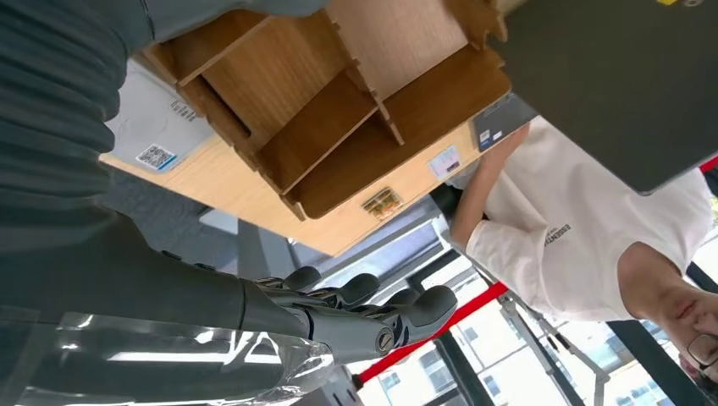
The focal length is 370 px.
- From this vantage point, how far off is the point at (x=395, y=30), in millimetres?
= 277
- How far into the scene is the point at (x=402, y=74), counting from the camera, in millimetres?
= 299
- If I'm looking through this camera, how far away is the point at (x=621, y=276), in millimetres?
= 746
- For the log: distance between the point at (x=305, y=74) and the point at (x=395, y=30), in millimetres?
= 77
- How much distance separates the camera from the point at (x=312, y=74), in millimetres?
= 282
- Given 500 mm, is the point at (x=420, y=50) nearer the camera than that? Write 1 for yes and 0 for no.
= 1
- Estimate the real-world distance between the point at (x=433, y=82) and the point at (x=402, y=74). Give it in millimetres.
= 26
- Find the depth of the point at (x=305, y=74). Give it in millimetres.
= 280
